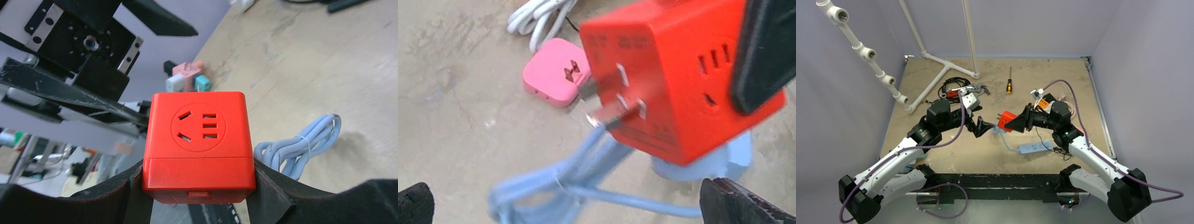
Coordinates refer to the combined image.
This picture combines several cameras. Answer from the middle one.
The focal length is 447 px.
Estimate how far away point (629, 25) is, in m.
0.16
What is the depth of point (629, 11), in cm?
18.3
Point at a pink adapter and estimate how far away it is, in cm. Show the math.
Pixel: (558, 68)
Edges: (534, 56), (580, 86)
Size in the image = sqrt((580 - 534)^2 + (86 - 56)^2) = 55 px
Actual size: about 5.6 cm
Distance from the camera = focal length * actual size / size in the image = 447 * 5.6 / 55 = 45.5 cm
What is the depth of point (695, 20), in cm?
15.7
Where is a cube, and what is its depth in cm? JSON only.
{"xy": [680, 63], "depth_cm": 15.7}
